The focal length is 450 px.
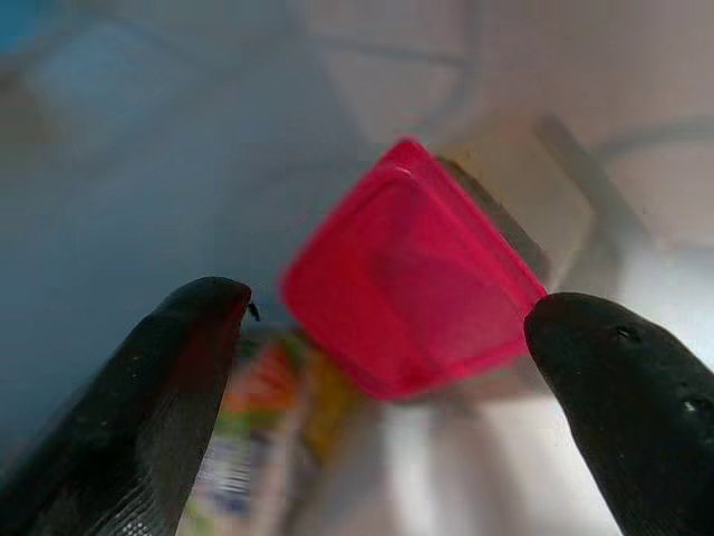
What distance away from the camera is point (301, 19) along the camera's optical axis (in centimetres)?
18.7

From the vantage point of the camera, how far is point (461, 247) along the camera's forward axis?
0.124 meters

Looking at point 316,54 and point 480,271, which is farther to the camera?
point 316,54

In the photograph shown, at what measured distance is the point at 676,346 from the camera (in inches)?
2.72

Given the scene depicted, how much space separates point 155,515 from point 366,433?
117 mm

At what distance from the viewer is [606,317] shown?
0.078 meters

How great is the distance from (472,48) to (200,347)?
0.506 feet

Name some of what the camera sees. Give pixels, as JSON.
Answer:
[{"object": "snack bags", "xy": [252, 469]}, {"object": "pink container", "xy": [412, 269]}]

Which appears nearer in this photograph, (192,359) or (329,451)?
(192,359)

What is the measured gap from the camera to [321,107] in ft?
0.662

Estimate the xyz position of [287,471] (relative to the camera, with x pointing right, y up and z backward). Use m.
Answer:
(-0.023, -0.069, -0.150)

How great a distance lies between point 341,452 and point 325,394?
0.022 meters

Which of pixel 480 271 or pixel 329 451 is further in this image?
pixel 329 451

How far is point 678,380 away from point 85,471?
0.077 meters

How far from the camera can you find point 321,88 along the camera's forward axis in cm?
19.9

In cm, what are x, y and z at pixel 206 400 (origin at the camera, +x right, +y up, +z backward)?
(-2.6, -2.4, -7.8)

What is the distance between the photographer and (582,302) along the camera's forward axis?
0.085 m

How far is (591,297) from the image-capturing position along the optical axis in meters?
0.088
